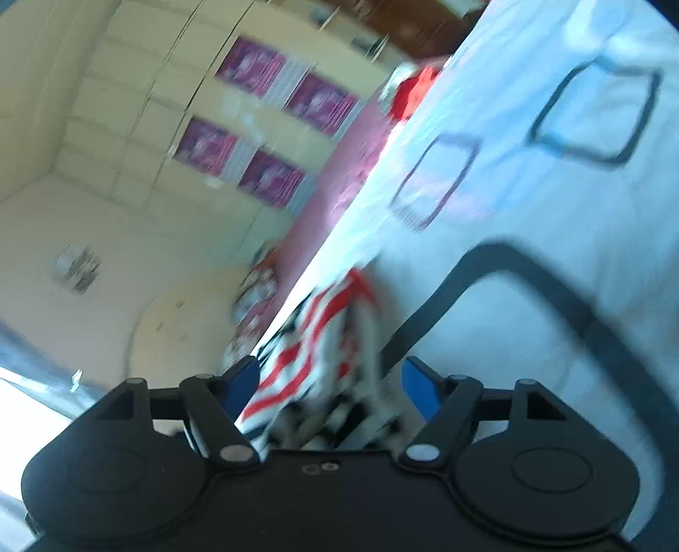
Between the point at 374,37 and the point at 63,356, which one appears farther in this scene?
the point at 374,37

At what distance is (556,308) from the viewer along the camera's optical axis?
132 millimetres

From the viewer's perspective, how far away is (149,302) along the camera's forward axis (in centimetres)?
189.6

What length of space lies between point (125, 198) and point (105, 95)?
101.5 cm

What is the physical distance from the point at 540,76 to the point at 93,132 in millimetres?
3172

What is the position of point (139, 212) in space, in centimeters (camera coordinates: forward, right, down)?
(249.3, -177.6, -75.4)

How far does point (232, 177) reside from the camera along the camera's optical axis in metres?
2.510

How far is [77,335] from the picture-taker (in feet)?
4.454

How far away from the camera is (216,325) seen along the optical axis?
2046 mm

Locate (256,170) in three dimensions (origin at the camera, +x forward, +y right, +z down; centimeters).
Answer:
(251.2, -63.9, -105.1)

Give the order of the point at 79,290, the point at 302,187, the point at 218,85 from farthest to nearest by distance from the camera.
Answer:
the point at 302,187 > the point at 218,85 > the point at 79,290

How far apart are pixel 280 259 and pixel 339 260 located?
5.942 ft

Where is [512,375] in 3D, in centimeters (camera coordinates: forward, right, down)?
(14.2, 9.3, 4.2)

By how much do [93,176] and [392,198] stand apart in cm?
308.6

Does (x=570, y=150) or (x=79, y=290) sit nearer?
(x=570, y=150)

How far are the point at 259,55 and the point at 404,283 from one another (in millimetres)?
2610

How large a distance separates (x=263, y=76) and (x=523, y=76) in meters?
2.532

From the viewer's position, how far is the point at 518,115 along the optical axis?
19.3 centimetres

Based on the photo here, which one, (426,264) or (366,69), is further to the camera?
(366,69)

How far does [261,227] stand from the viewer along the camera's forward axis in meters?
2.802

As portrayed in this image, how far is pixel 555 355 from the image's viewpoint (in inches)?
4.88

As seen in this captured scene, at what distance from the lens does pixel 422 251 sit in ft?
0.846

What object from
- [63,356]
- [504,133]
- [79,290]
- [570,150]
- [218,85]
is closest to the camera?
[570,150]
